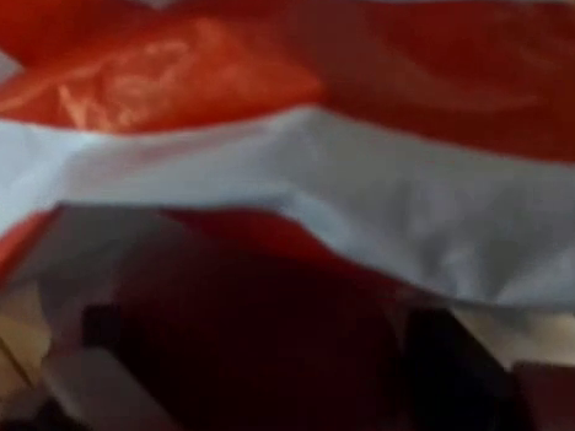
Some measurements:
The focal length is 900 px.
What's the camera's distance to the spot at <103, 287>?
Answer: About 14.3 centimetres
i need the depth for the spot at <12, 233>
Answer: About 10.6 centimetres
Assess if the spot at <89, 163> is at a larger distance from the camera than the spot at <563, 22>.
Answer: No
